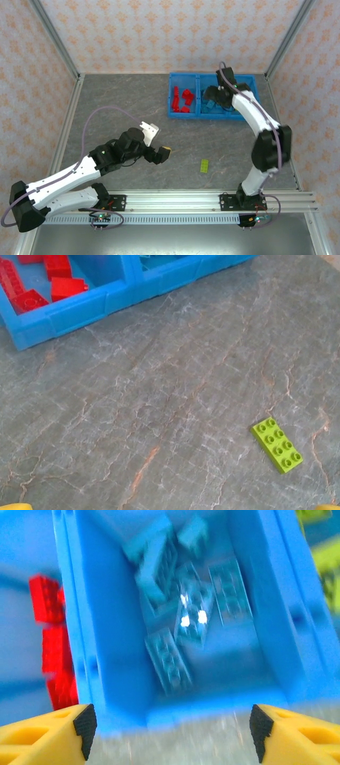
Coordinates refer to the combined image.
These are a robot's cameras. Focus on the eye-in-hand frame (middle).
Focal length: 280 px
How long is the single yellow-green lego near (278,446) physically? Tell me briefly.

Probably 0.064 m.

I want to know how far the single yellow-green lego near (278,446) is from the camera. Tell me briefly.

That's 0.325 m.

